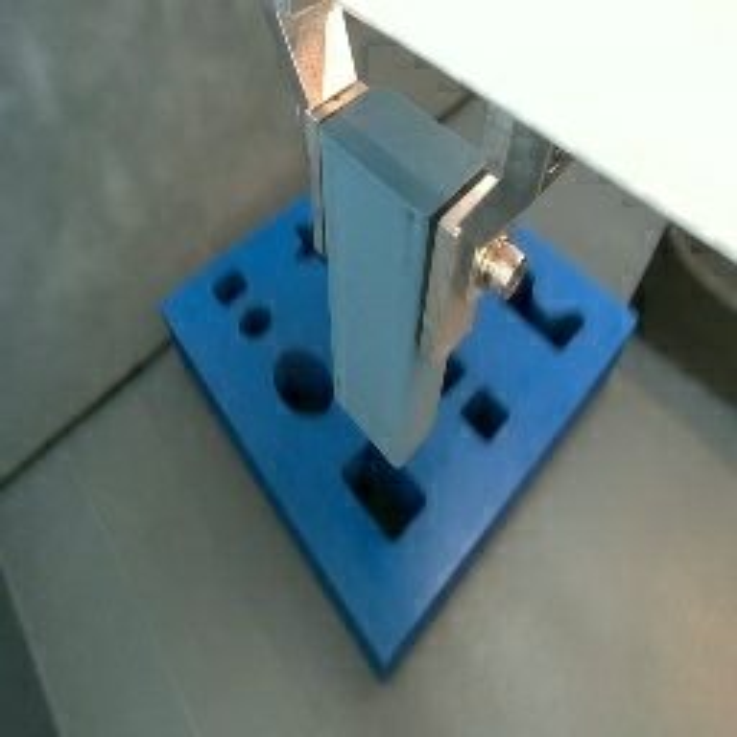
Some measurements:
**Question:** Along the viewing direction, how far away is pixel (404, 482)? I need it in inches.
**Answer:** 10.0 in

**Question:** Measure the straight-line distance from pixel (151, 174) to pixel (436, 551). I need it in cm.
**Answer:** 28.8 cm

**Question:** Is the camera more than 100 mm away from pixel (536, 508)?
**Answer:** Yes

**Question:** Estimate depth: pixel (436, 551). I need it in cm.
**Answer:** 22.4 cm

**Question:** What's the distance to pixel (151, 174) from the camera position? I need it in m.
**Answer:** 0.337 m

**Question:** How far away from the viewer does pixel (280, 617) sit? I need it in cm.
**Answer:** 25.8 cm

